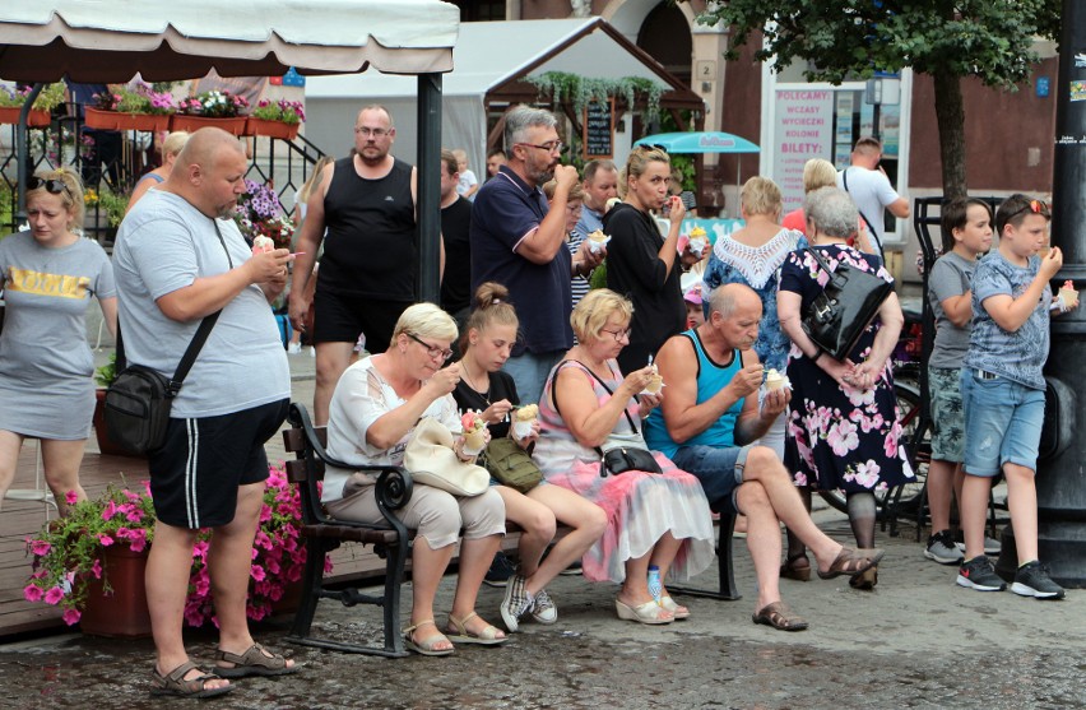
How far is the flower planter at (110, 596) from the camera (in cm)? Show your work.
Endpoints: (117, 544), (117, 637)
Real span ~ 32.7 cm
Span in the image = 637 - 544 = 93 px
Focal length ~ 3130 px
Depth = focal length * real span / span in the image = 3130 * 32.7 / 93 = 1100.5 cm
